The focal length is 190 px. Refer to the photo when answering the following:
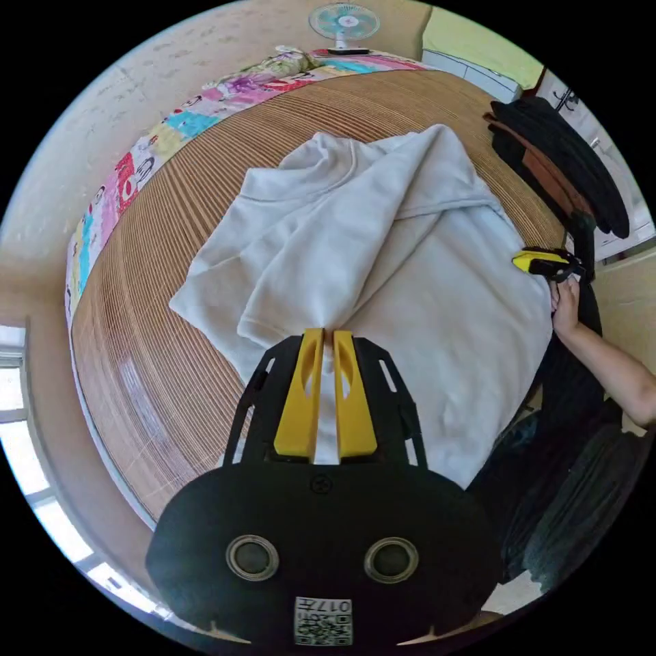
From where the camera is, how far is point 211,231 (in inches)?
8.17

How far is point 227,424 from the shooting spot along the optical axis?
0.655 feet
